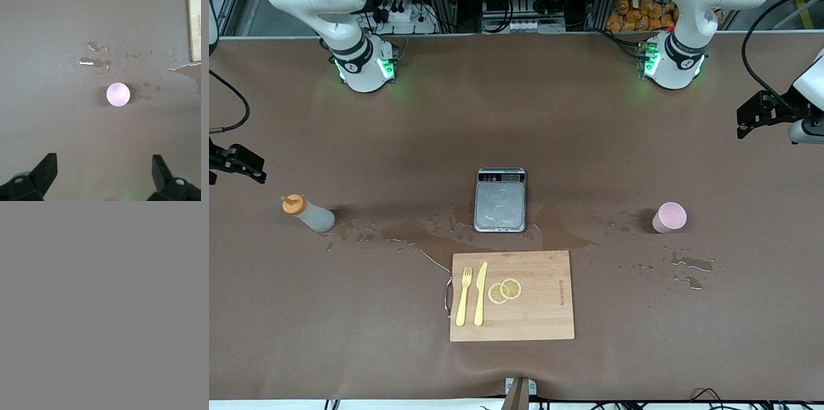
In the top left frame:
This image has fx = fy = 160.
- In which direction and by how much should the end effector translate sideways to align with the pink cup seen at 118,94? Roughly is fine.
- right 2 cm
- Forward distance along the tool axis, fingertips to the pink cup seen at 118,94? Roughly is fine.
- 42 cm
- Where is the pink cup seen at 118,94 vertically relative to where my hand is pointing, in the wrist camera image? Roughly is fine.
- up 5 cm
